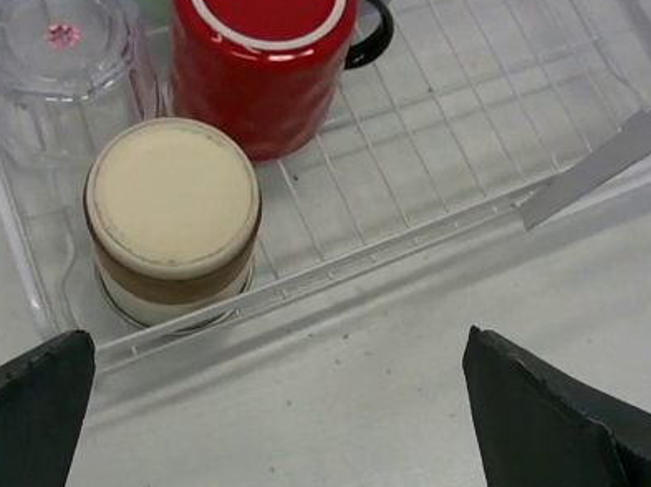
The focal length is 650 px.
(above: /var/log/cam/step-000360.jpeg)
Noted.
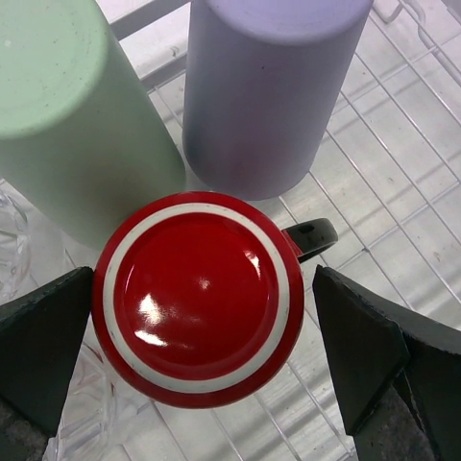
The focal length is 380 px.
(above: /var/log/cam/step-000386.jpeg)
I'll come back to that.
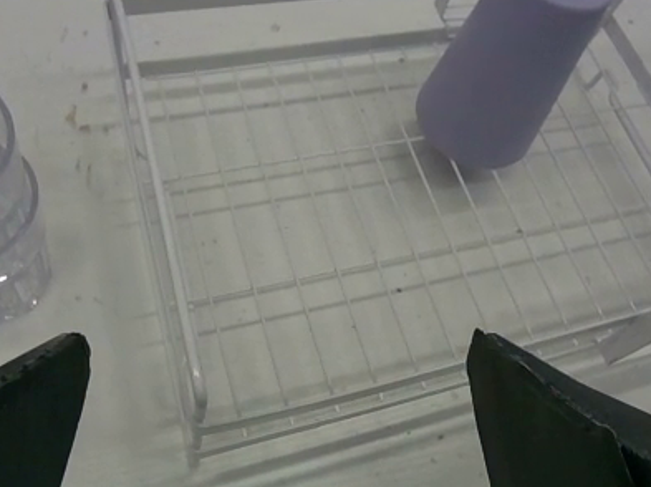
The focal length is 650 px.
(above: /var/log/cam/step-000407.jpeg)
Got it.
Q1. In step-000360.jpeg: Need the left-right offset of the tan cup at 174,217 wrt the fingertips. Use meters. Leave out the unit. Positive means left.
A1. +0.041

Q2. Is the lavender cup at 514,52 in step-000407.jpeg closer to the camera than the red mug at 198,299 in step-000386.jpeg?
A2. nope

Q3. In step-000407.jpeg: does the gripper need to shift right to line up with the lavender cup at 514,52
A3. yep

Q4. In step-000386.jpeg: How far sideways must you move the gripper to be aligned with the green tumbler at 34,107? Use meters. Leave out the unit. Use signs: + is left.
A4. +0.045

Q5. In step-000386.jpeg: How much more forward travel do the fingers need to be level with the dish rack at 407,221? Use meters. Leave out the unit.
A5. 0.110

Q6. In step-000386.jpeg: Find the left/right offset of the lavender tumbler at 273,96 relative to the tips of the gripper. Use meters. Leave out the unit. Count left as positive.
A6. -0.028

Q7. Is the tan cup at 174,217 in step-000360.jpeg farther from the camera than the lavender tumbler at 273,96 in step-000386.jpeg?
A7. yep

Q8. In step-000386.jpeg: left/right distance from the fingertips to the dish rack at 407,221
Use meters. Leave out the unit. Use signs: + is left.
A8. -0.148

